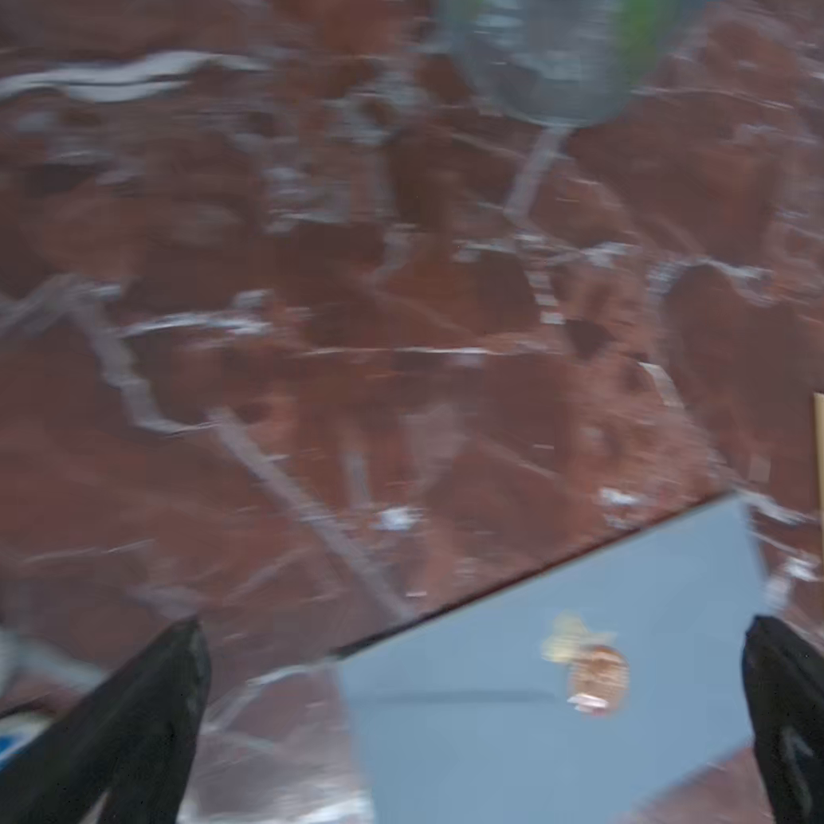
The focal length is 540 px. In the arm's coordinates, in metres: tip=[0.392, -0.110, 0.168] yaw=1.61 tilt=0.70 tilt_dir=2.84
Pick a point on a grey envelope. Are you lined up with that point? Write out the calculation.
Grey envelope: pixel (474, 746)
Where the gripper would land, going straight down: (380, 528)
Offset right in the picture ≈ 0.044 m
Offset up in the picture ≈ -0.089 m
Picture right, in the arm's axes = (cos(yaw), sin(yaw)) = (cos(1.61), sin(1.61)) = (-0.039, 0.999)
Picture up, in the arm's axes = (-sin(yaw), cos(yaw)) = (-0.999, -0.039)
Move = offset right · picture right + offset up · picture up = 0.044 · (-0.039, 0.999) + (-0.089) · (-0.999, -0.039) = (0.087, 0.047) m
New position = tip + move = (0.392, -0.110) + (0.087, 0.047) = (0.479, -0.063) m
Distance to move = √(0.087² + 0.047²) = 0.099 m
Lined up (within 0.02 m)? 0.099 ≥ 0.02, so no
